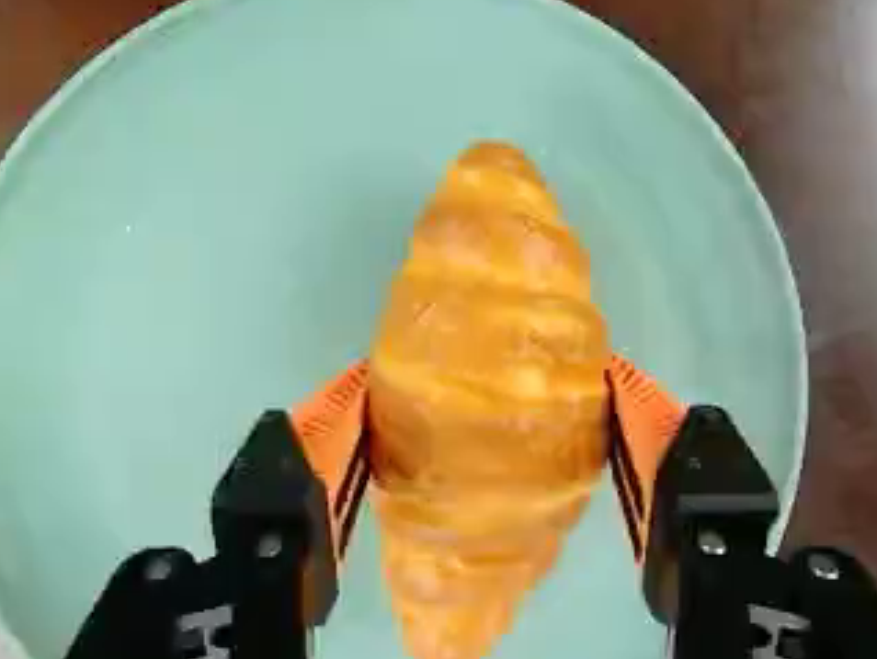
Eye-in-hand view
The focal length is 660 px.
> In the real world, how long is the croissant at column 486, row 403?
13.3 cm
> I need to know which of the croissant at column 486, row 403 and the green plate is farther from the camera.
the green plate
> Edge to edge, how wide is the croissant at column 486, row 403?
5.8 cm
